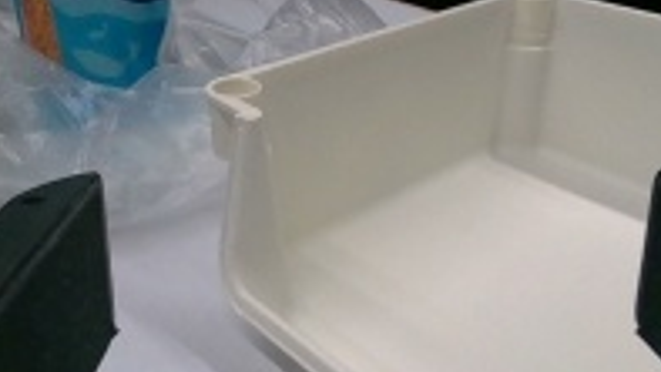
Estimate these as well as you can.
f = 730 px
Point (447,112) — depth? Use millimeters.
about 340 mm

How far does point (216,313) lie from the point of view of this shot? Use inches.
about 11 in

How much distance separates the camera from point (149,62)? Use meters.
about 0.35 m

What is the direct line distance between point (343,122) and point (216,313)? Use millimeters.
about 90 mm

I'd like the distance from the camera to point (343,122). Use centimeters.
about 29 cm

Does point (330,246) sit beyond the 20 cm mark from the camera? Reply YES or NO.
YES

